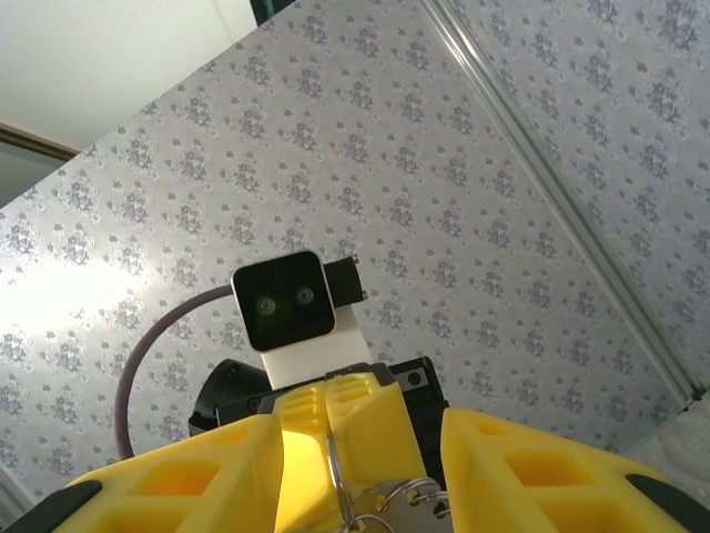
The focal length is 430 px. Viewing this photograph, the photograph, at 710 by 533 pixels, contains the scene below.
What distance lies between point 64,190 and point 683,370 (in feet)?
3.58

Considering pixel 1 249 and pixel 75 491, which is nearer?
pixel 75 491

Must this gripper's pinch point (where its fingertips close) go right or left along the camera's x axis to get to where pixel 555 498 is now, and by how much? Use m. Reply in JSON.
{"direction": "right", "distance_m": 0.026}

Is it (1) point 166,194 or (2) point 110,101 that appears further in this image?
(2) point 110,101

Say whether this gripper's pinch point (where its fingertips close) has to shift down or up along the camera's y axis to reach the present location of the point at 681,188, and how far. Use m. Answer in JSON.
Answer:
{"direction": "up", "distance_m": 0.133}

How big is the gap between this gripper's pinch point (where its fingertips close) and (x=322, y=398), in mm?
66

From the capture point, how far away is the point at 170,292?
706 mm

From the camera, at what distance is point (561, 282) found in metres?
0.76

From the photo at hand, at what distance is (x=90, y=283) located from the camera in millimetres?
695

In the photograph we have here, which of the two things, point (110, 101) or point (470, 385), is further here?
point (110, 101)

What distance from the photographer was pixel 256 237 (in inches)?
28.12

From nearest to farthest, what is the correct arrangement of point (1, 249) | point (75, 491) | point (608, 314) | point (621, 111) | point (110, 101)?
point (75, 491) < point (621, 111) < point (1, 249) < point (608, 314) < point (110, 101)

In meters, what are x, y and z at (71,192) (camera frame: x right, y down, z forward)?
(-0.456, -0.119, 0.686)

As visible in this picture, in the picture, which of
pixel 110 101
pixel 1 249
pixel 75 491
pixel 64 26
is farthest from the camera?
pixel 110 101

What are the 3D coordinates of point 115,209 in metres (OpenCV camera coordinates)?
(-0.388, -0.093, 0.693)

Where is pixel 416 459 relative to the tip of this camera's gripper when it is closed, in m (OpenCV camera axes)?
(0.017, 0.024, 0.039)

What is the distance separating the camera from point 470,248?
29.35 inches

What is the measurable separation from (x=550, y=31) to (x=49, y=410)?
0.93m

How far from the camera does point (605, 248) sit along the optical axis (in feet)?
2.42

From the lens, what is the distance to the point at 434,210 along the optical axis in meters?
0.74

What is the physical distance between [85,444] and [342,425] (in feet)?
2.54

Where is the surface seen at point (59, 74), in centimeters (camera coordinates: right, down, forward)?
(-138.9, -89.8, 200.5)

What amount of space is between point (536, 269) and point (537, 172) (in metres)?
0.17

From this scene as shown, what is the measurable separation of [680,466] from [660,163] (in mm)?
457

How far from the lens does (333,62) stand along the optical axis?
28.02 inches

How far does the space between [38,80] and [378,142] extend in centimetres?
208.1

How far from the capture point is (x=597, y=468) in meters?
0.07
